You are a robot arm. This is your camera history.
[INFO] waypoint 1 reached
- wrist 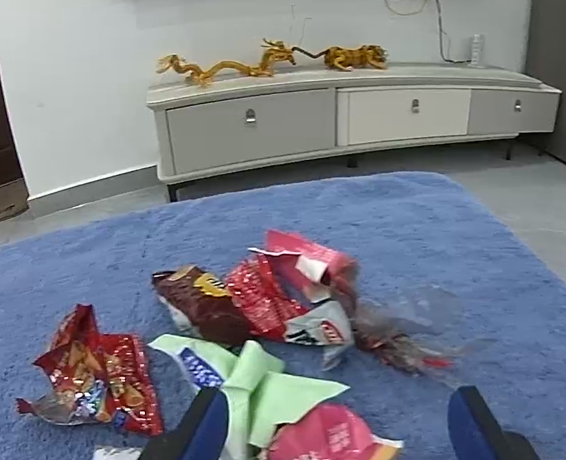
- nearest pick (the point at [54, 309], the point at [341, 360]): the point at [341, 360]
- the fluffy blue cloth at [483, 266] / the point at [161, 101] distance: 46.8 in
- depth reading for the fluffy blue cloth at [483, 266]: 12.6 in
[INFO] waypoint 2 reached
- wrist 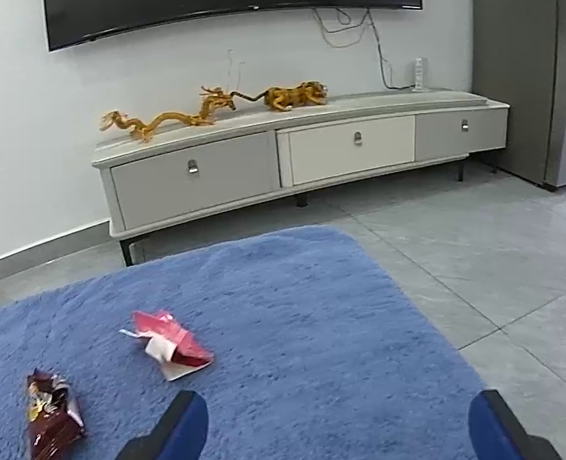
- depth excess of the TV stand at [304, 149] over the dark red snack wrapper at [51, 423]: 51.5 in
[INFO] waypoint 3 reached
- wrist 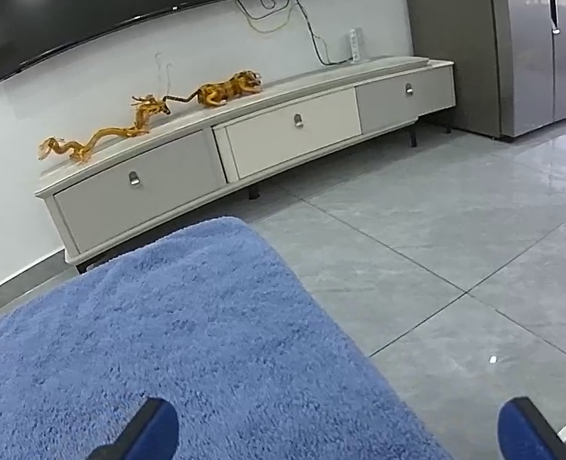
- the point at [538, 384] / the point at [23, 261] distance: 69.8 in
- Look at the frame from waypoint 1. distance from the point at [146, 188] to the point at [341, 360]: 61.8 in
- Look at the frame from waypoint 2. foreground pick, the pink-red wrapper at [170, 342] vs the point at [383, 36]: the pink-red wrapper at [170, 342]
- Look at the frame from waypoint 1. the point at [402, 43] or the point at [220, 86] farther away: the point at [402, 43]
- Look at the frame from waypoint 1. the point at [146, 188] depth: 66.0 in
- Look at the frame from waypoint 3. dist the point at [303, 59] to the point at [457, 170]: 32.5 in
